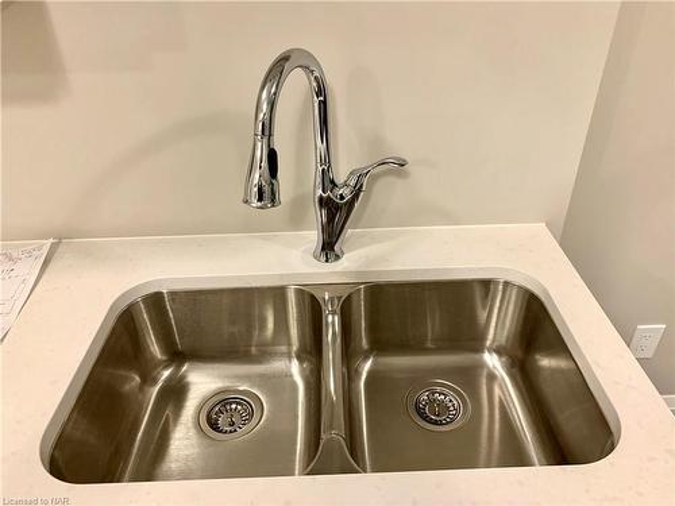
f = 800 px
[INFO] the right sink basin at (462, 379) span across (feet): 1.1
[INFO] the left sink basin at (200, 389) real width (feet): 1.0
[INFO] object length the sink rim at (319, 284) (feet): 2.5
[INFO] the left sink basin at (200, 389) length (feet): 1.5
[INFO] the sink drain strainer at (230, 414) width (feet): 0.3
